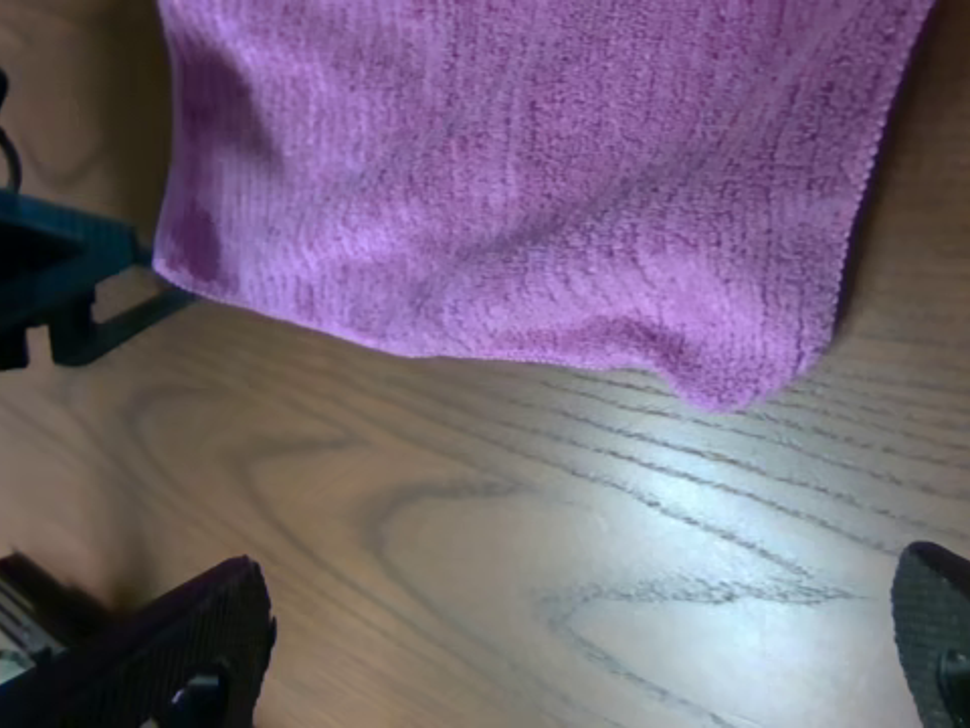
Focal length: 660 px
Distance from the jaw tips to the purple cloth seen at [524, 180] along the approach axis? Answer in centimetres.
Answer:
about 14 cm
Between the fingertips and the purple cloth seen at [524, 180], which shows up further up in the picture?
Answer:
the purple cloth seen at [524, 180]
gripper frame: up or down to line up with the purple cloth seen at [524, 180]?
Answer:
up
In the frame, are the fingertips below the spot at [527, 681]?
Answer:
no
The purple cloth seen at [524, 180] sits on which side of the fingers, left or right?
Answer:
left
